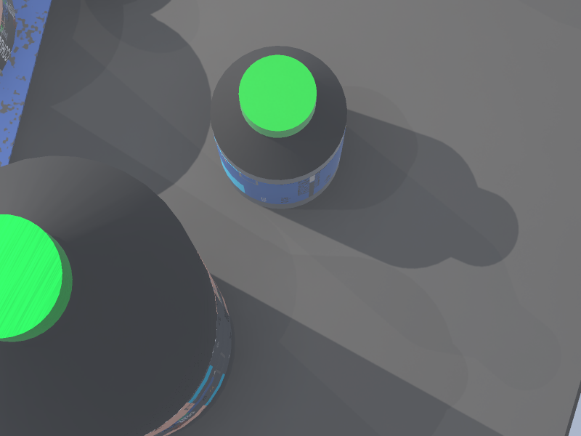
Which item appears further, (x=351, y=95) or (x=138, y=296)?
(x=351, y=95)

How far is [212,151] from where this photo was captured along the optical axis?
665 millimetres

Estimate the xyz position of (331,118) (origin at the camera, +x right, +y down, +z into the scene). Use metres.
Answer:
(0.016, -0.040, 0.575)

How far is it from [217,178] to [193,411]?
0.452ft

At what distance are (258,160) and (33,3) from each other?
16.6cm

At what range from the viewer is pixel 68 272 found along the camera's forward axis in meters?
0.355

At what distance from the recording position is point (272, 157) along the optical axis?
1.875 ft

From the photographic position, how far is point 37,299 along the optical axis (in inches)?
13.52

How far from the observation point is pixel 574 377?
65.0cm

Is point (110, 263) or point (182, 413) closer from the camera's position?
point (110, 263)

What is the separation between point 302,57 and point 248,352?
0.480 ft

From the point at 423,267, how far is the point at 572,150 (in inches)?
3.50

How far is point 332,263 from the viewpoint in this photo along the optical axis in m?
0.657

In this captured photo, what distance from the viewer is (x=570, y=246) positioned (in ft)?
2.159

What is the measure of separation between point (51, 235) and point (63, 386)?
4.7cm

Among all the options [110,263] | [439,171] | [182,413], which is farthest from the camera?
[439,171]

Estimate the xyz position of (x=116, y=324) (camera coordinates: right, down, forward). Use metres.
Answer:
(-0.047, 0.029, 0.385)

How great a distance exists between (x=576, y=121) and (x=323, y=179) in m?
0.128

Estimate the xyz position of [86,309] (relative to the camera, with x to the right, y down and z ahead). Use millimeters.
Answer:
(-53, 24, 372)

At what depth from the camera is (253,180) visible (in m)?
0.595

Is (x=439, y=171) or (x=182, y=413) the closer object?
(x=182, y=413)

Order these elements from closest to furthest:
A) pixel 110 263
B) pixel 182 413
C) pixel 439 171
pixel 110 263
pixel 182 413
pixel 439 171

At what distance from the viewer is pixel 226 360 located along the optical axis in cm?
59.4
